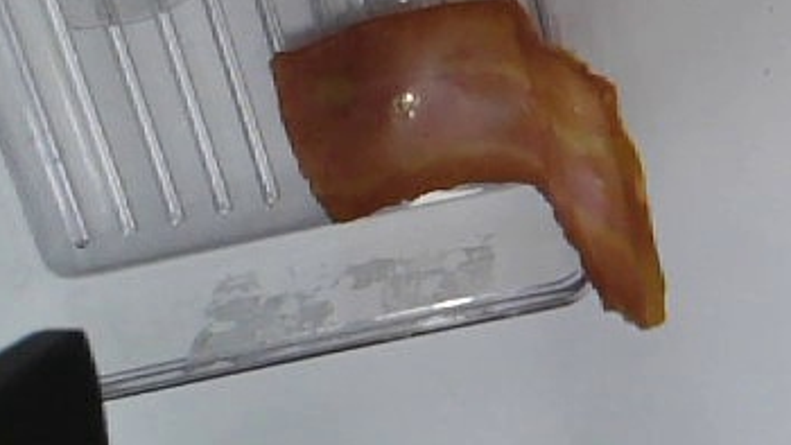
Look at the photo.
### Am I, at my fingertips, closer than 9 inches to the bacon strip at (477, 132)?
yep

